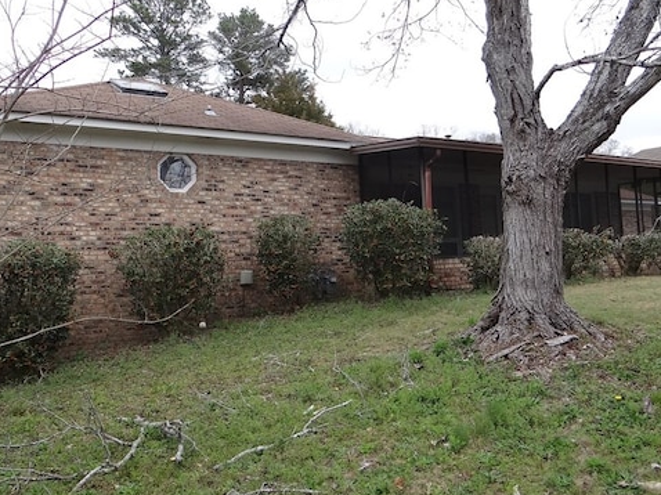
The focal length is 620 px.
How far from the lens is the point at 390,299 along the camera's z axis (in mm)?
10431

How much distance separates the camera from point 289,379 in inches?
253

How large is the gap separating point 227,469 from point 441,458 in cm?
154

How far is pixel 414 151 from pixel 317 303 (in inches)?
137

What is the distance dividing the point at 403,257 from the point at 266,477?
6.16m

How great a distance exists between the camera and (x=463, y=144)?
11.7 meters

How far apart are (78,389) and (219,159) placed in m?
4.88

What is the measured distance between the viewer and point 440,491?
4094 millimetres

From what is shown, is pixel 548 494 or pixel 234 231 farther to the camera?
pixel 234 231

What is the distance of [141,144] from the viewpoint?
9.87m

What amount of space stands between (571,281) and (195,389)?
929 centimetres

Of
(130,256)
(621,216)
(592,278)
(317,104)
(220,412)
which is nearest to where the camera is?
(220,412)

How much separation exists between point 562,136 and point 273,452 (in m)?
4.32

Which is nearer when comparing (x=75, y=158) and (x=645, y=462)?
(x=645, y=462)

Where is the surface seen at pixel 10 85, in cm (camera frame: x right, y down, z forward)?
(-124, -63, 245)

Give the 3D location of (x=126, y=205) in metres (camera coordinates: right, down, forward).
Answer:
(-3.17, -0.66, 9.82)

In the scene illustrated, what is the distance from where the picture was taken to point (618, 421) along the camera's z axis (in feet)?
15.6

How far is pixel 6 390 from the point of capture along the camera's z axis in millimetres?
7324

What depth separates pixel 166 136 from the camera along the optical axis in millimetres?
10009

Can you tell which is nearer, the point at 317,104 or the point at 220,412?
the point at 220,412

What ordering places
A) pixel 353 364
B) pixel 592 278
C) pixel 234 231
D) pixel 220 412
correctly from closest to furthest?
1. pixel 220 412
2. pixel 353 364
3. pixel 234 231
4. pixel 592 278

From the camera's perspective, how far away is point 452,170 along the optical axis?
13.1m

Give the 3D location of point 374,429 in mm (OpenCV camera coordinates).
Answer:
(352, 1451, 5001)
